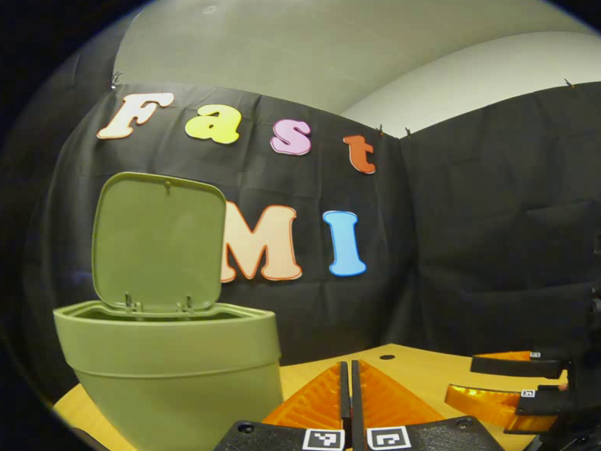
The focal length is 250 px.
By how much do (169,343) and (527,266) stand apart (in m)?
1.062

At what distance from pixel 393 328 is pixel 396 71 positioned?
6.263ft

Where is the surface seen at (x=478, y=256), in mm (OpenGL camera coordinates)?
(715, -124, -803)

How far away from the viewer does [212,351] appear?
0.144m

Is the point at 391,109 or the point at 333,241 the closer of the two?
the point at 333,241

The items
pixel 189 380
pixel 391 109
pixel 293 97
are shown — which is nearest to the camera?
pixel 189 380

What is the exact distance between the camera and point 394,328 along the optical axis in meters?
0.914

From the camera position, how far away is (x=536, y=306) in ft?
1.834

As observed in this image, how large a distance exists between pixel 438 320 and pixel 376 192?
717 millimetres

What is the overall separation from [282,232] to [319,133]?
0.571 metres

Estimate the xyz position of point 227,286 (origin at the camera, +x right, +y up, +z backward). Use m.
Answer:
(-0.233, -0.209, -0.729)

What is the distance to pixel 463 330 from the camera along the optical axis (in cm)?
77.3

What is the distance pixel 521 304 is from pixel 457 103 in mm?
1259

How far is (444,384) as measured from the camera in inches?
15.28

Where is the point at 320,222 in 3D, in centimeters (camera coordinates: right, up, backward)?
(7.5, 1.2, -93.3)

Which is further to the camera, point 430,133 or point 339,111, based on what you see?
point 339,111

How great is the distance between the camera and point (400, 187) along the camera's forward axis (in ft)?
3.738

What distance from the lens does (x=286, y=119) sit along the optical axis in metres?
1.032

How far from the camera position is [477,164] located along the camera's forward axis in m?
0.851

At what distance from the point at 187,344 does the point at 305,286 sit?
71.4 cm

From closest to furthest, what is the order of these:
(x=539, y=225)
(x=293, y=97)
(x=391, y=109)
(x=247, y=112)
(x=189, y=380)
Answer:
(x=189, y=380)
(x=539, y=225)
(x=247, y=112)
(x=391, y=109)
(x=293, y=97)

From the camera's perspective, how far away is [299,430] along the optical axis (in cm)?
5.6

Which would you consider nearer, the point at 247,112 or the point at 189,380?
the point at 189,380
